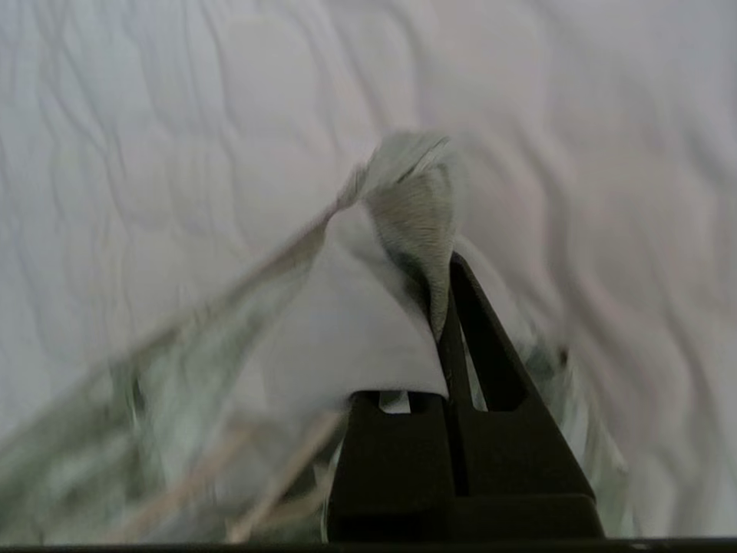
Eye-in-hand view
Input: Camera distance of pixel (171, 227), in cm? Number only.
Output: 32.0
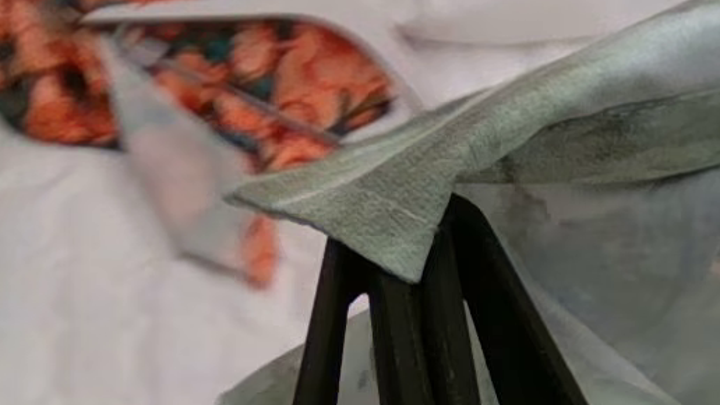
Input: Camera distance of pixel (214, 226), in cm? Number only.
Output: 76.0
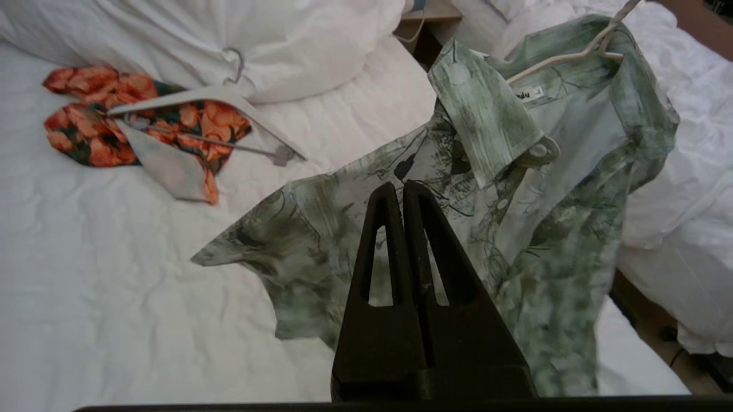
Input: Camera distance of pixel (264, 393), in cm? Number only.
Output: 55.9
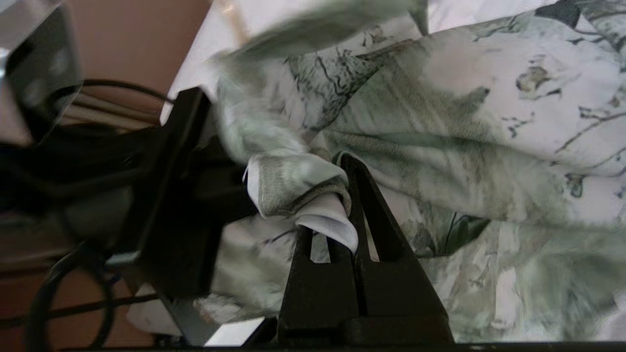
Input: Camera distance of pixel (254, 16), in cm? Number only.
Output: 58.6
